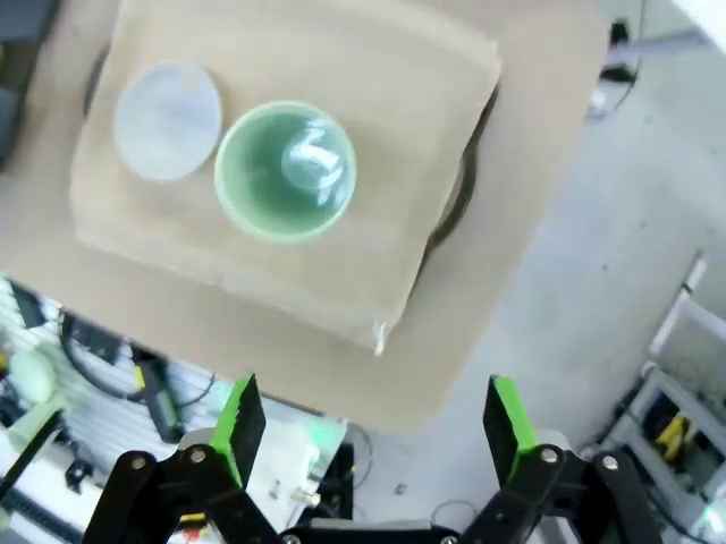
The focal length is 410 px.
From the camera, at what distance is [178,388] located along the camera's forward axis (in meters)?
0.662

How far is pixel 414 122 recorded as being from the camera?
14.98 inches

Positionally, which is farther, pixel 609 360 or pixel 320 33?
pixel 609 360

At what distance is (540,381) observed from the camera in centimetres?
137.2

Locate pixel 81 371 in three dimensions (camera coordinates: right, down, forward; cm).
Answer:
(-55.1, 17.4, 64.4)

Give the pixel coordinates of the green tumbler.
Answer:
(286, 171)

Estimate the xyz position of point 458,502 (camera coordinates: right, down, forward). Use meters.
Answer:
(0.397, 0.967, 1.585)

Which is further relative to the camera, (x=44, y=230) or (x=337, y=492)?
(x=337, y=492)

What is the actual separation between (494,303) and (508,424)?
0.361 m

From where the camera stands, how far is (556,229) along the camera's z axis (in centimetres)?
120.0

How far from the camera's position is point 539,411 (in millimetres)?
1414

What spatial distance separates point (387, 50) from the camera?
0.354 m

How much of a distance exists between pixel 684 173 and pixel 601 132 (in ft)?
1.325

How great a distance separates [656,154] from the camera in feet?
3.675

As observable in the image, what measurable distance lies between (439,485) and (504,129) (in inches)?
60.74

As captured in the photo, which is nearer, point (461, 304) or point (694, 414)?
point (461, 304)

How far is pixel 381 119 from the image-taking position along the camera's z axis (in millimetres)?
380

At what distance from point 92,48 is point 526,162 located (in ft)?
1.659
